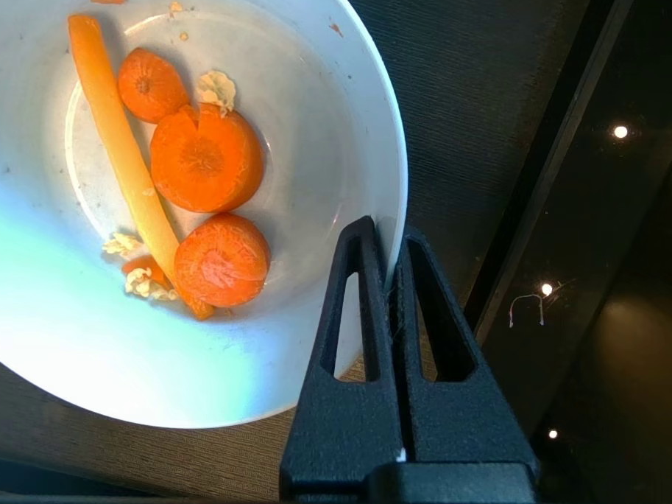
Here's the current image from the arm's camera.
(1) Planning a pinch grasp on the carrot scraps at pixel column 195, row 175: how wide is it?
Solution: 3.4 cm.
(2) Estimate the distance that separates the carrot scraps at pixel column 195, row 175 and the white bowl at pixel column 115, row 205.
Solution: 3.2 cm.
